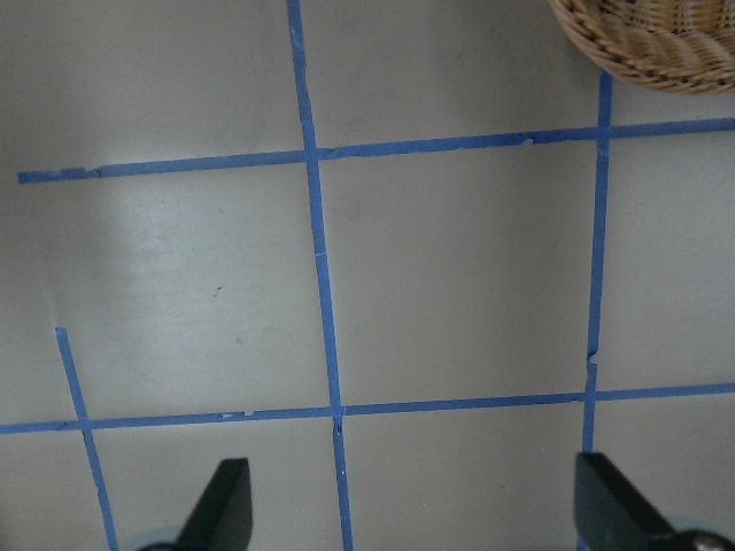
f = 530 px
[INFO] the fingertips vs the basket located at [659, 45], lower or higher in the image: lower
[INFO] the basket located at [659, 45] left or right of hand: right
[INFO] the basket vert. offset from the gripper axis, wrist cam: up: 195mm
